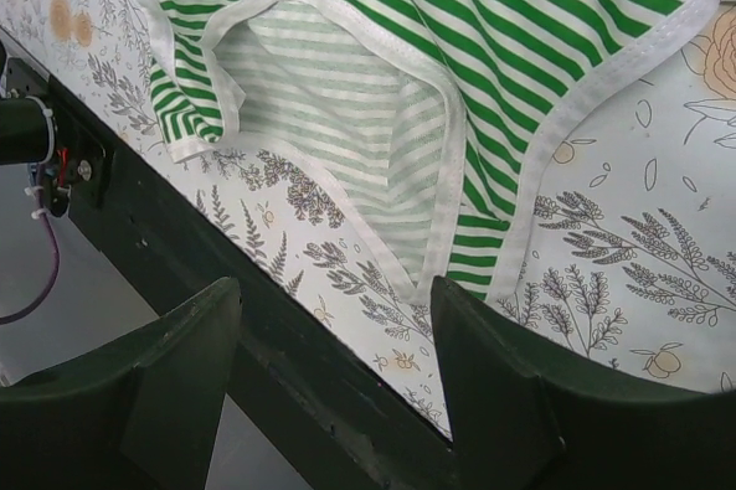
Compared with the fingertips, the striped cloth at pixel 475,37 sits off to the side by 2 inches right.
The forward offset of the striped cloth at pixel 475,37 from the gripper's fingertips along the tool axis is 4 inches.
